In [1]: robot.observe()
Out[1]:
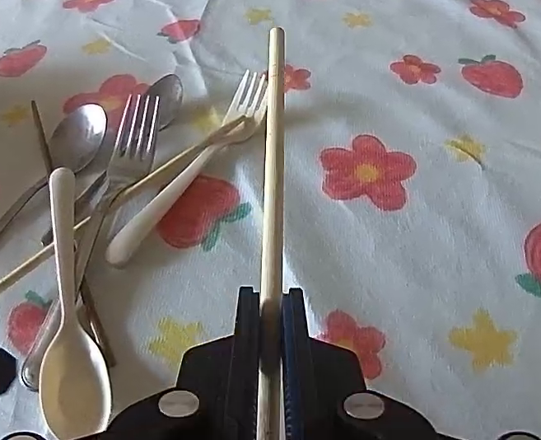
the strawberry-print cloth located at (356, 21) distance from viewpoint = 39.1 centimeters
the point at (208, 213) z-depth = 27.3 centimeters
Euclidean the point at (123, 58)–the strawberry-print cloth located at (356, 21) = 19.1 centimeters
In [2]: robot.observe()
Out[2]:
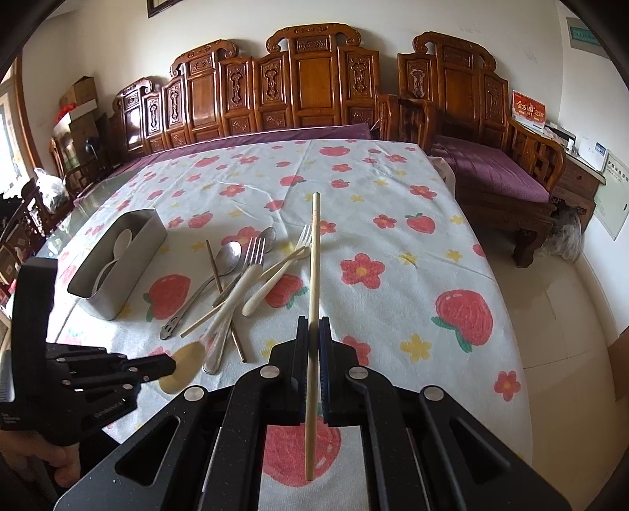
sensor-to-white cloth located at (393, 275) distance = 28.7 centimeters
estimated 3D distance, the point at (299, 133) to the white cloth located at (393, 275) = 106.6 centimeters
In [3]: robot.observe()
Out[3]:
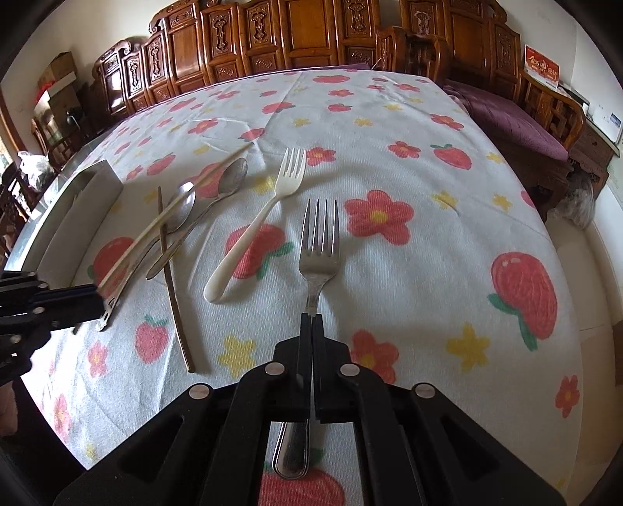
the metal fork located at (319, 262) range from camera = 15.5 centimeters
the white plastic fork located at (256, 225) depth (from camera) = 17.8 centimeters
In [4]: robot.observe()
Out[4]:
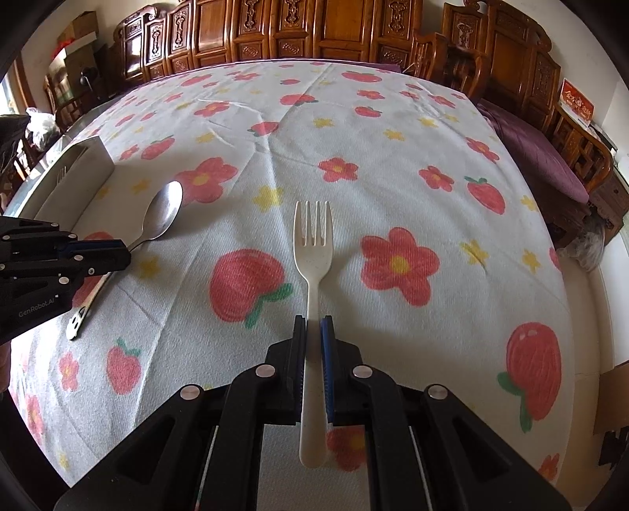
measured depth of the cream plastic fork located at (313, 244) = 15.0 centimeters
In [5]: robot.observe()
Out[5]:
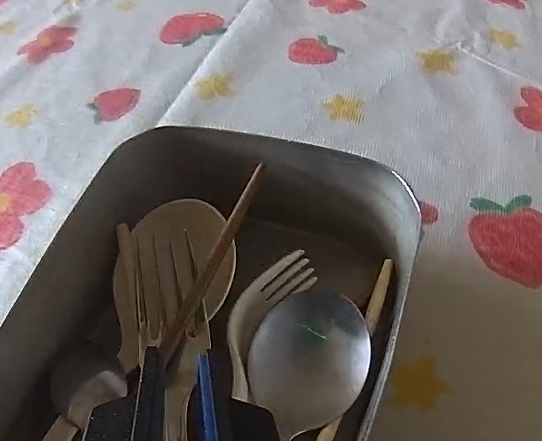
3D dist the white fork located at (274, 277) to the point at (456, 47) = 23.3 centimeters
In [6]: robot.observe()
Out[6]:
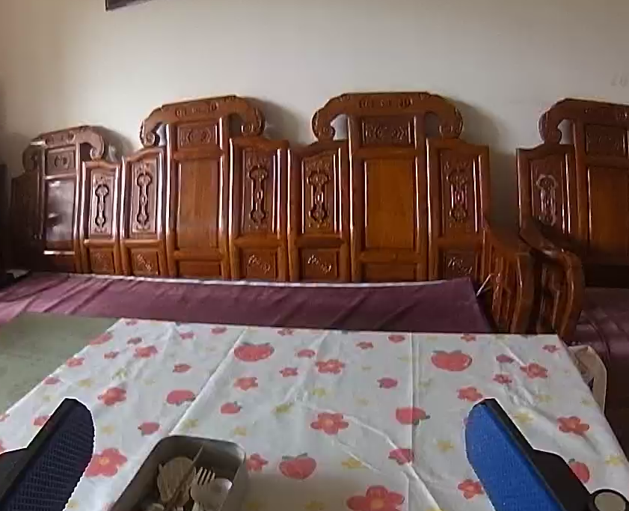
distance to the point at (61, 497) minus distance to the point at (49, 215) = -177.7 centimeters
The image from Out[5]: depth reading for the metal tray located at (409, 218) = 16.8 centimeters
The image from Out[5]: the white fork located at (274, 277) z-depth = 18.9 centimeters
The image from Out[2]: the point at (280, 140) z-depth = 103.4 centimeters
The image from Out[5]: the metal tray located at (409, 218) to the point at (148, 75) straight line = 22.0 centimeters
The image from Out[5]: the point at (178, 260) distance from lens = 18.8 centimeters
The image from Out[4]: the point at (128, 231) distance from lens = 16.7 centimeters
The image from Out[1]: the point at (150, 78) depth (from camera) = 35.1 centimeters
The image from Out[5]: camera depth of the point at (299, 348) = 16.8 centimeters
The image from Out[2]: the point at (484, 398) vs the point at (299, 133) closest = the point at (484, 398)
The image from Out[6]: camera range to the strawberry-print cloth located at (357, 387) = 76.0 centimeters
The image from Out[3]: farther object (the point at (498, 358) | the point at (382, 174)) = the point at (382, 174)
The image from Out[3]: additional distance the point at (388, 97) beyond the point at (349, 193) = 12.6 centimeters
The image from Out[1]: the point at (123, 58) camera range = 36.9 centimeters
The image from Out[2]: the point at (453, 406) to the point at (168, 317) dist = 31.1 centimeters
